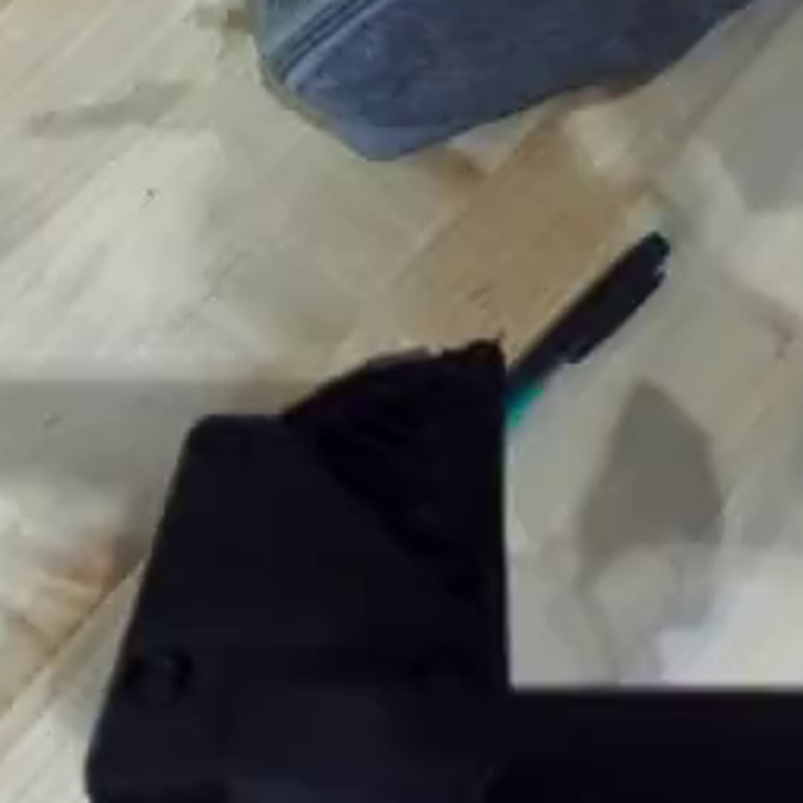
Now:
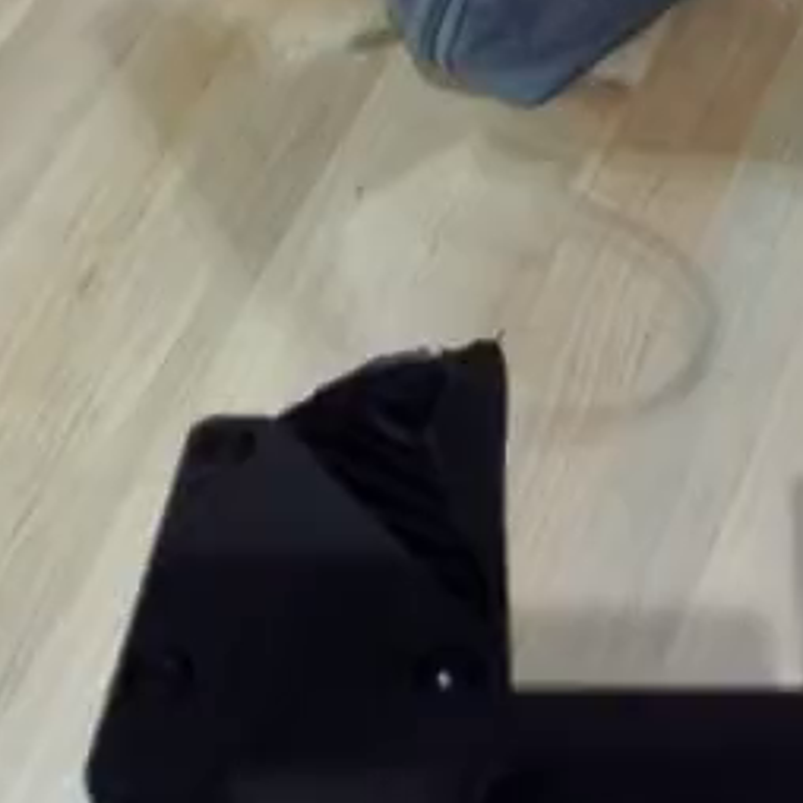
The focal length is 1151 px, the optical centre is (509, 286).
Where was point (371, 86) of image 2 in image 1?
[201, 74]
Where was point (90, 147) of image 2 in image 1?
out of view
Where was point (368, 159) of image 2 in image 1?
[173, 159]
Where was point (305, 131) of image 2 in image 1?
[109, 100]
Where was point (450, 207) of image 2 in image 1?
[251, 244]
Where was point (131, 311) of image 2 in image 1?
out of view
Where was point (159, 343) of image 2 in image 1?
out of view
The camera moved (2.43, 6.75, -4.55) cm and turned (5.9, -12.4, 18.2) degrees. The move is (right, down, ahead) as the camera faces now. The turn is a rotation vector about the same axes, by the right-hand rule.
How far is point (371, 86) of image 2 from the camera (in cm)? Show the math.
Match in image 1: (201, 74)
Lens distortion: small
Without the rotation = (201, 74) rotated by (-5.9, 12.4, -18.2) degrees = (425, 262)
Disparity in y = 262 − 86 = 176 px
Pixels from centre = 262 − 286 = -24 px
Depth = (focal length × move down − pixels from centre × move ahead) ÷ disparity = (1151 × 6.75 − (-24) × (-4.55)) ÷ 176 = (7769.25 − 109.2) ÷ 176 = 7660.05 ÷ 176 = 43.5 cm
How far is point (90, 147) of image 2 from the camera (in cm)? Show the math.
Match in image 1: out of view, so can't triangulate
Estimated depth ≈ 43.0 cm
